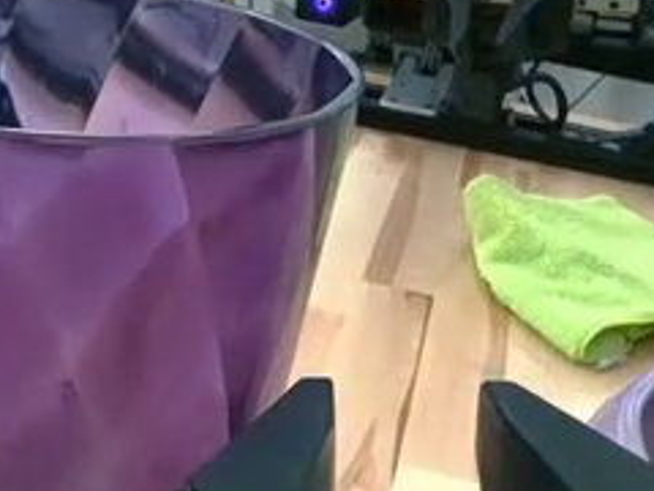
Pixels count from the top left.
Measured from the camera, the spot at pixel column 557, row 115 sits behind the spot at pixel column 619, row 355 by 270 mm.
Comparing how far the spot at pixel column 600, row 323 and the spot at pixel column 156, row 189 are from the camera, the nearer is the spot at pixel column 156, row 189.
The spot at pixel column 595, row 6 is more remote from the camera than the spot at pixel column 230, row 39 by 393 mm.
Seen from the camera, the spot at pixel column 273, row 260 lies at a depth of 126 mm.
